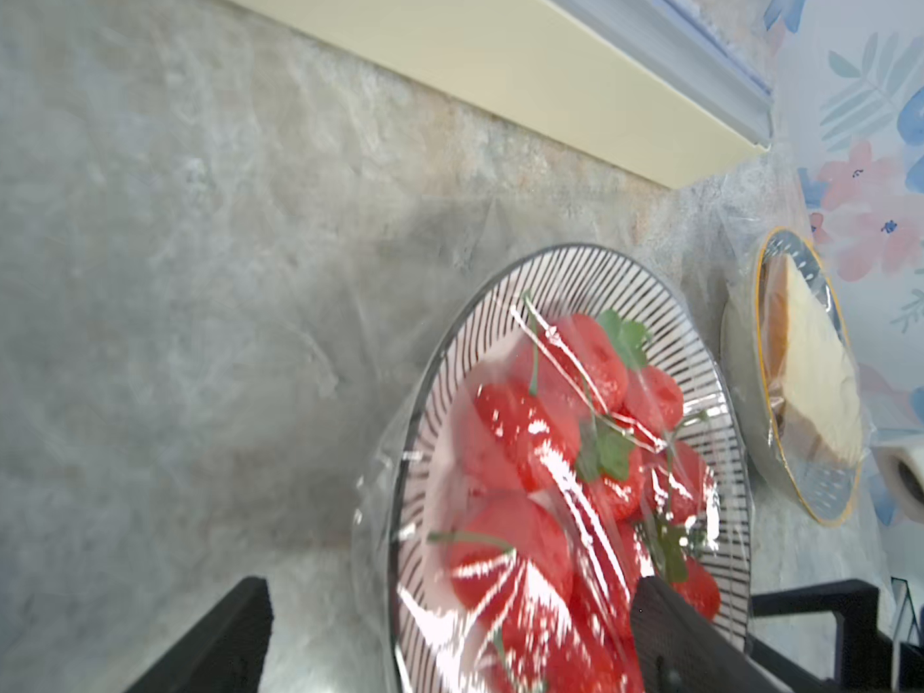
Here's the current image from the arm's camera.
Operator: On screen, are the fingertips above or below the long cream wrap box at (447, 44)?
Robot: below
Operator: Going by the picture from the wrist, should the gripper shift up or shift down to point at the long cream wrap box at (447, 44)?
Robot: up
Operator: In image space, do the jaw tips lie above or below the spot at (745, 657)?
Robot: above
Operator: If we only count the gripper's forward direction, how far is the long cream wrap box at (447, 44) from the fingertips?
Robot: 129 millimeters
